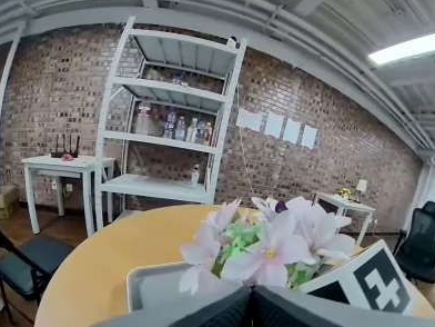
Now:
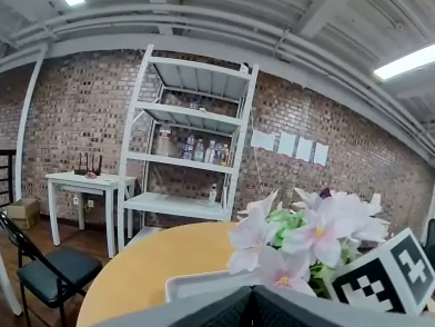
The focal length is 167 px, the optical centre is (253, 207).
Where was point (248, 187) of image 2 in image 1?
[232, 168]
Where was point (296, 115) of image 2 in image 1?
[285, 95]
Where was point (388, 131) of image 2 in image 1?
[378, 118]
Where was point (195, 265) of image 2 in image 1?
[167, 252]
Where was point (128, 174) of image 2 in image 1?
[106, 154]
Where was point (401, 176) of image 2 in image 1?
[387, 164]
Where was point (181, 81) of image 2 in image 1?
[164, 55]
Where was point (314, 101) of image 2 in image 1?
[304, 82]
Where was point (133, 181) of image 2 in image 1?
[112, 163]
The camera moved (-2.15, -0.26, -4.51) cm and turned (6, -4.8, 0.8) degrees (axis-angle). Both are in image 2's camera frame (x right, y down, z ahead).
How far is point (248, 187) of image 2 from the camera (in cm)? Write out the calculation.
In image 1: (232, 168)
Lens distortion: small
Corrected for the turn = (232, 168) rotated by (-6, 4.8, -0.8) degrees = (246, 186)
Shift in x = 246 - 248 = -2 px, too small to triangulate
Depth ≈ 209.3 cm
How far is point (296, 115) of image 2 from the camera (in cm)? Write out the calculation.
In image 1: (285, 95)
Lens distortion: too large to triangulate
Depth ≈ 203.9 cm
